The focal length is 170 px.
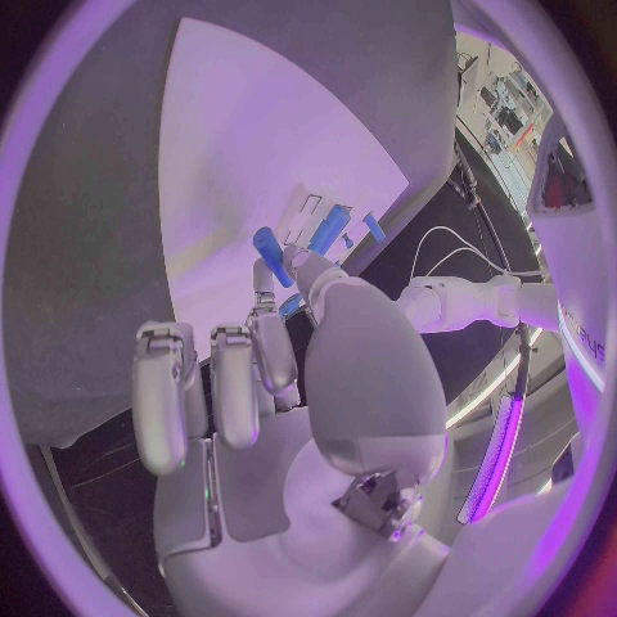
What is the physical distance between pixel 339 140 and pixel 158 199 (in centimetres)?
14.2

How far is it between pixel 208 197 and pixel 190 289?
0.280ft

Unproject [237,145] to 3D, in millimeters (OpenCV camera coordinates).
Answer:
(-39, -77, 83)

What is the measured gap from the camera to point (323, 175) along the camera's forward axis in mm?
147

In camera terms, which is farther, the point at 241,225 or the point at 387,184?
the point at 387,184

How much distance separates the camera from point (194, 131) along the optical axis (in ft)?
0.203

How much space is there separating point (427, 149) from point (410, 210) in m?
0.273

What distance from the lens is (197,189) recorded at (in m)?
0.088

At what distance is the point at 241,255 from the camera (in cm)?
16.7

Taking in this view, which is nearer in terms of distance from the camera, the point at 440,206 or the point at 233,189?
the point at 233,189

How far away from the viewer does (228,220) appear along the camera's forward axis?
12.4 centimetres

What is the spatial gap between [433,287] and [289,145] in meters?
0.402

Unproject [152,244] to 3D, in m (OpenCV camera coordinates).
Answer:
(-0.107, -0.036, 0.094)

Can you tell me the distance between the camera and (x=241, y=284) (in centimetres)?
20.5

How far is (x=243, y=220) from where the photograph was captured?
0.440ft

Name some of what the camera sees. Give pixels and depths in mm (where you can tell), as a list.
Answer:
- peg (268,243)
- board (257,143): 90 mm

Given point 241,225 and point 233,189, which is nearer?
point 233,189

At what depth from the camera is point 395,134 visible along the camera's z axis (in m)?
0.149
